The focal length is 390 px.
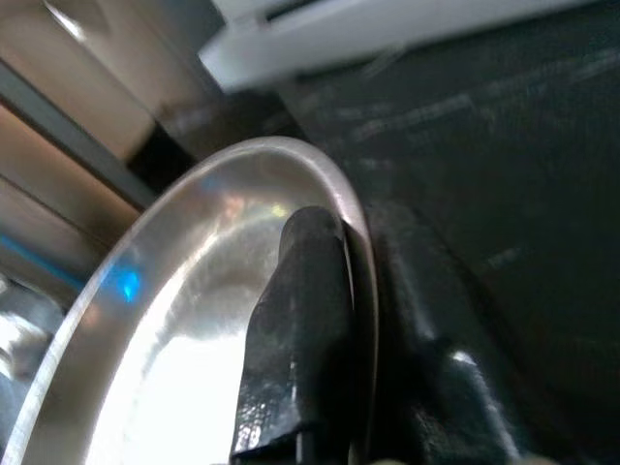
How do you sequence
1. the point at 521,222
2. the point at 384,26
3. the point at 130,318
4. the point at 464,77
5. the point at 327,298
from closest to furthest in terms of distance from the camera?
the point at 327,298, the point at 521,222, the point at 130,318, the point at 464,77, the point at 384,26

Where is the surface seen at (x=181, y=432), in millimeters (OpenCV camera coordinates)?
(-50, 80, 150)

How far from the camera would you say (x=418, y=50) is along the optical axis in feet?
1.041

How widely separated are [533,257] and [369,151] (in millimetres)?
130

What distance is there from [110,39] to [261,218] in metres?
0.309

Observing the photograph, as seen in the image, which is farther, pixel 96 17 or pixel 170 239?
pixel 96 17

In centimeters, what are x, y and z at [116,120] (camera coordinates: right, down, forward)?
(-15.5, -8.6, 30.9)

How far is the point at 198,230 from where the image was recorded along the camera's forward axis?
0.641 feet

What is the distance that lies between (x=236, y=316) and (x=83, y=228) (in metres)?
0.154

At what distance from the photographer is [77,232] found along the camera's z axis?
0.829ft

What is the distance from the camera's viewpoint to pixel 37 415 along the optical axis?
16.7 cm

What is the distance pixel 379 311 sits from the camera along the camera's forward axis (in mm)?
68

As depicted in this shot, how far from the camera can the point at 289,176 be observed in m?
0.145

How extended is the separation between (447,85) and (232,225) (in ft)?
0.579

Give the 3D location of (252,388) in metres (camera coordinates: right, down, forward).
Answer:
(-0.008, 0.024, 0.056)

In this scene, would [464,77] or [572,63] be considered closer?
[572,63]

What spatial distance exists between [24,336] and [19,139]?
138 mm

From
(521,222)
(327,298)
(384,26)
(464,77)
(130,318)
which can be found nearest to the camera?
(327,298)

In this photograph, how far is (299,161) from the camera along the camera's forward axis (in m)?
0.129

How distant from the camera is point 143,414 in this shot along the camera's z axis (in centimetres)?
17.3

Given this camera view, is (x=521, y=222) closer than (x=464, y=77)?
Yes

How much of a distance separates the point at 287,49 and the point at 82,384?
1.105 feet

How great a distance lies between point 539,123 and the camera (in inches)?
7.57
